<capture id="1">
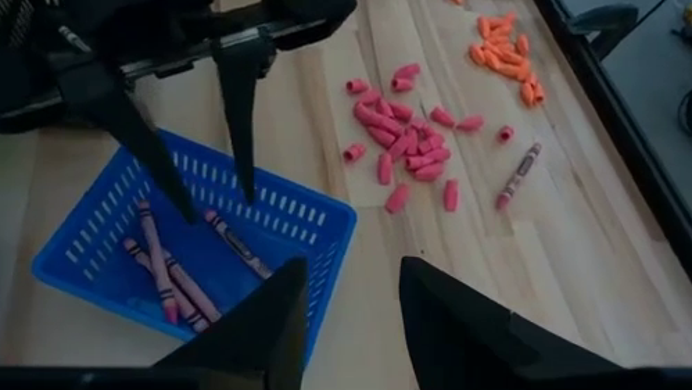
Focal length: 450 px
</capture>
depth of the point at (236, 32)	0.207 m
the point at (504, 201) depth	0.394 m
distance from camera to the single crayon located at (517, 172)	0.417 m
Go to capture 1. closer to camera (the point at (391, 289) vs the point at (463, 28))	the point at (391, 289)
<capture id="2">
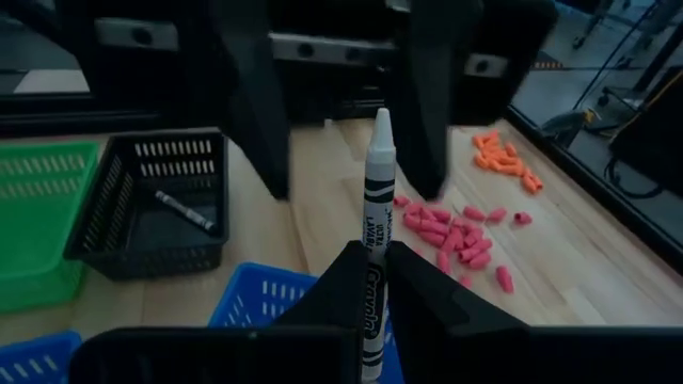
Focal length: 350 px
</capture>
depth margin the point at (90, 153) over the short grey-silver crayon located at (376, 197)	0.235 m
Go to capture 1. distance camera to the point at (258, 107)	0.384 m
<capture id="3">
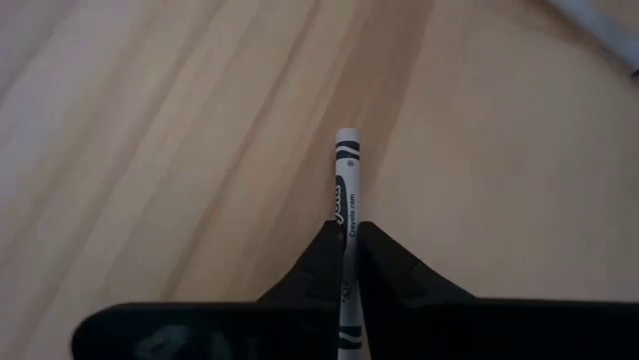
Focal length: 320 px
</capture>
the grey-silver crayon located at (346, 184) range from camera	0.110 m
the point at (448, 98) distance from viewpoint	0.134 m
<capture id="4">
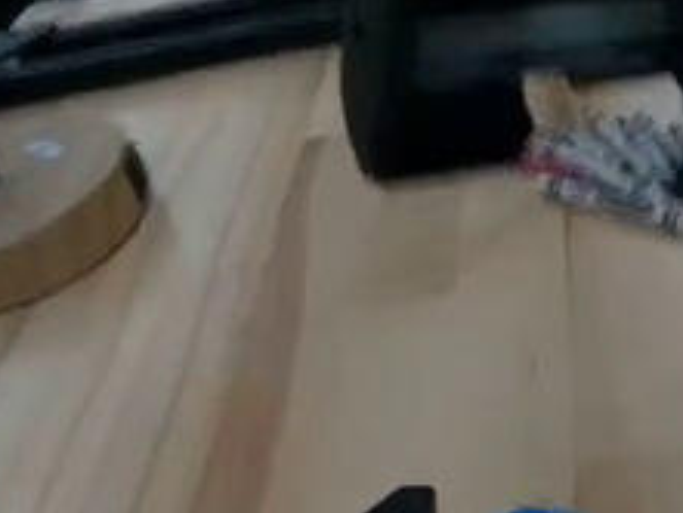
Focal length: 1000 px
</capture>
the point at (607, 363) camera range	0.355 m
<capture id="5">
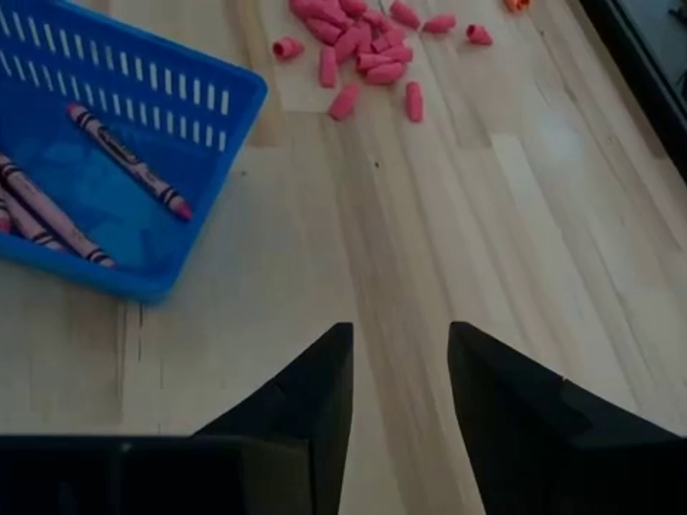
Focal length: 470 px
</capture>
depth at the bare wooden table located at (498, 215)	0.284 m
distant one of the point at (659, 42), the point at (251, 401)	the point at (659, 42)
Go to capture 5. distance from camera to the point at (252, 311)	0.224 m
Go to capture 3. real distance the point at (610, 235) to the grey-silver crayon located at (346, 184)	0.104 m
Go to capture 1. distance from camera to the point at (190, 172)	0.299 m
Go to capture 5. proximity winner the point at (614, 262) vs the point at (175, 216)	the point at (175, 216)
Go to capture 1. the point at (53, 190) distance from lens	0.300 m
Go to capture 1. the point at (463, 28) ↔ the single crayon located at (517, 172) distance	0.194 m
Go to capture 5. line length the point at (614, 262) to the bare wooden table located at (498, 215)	0.082 m
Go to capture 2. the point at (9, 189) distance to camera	0.325 m
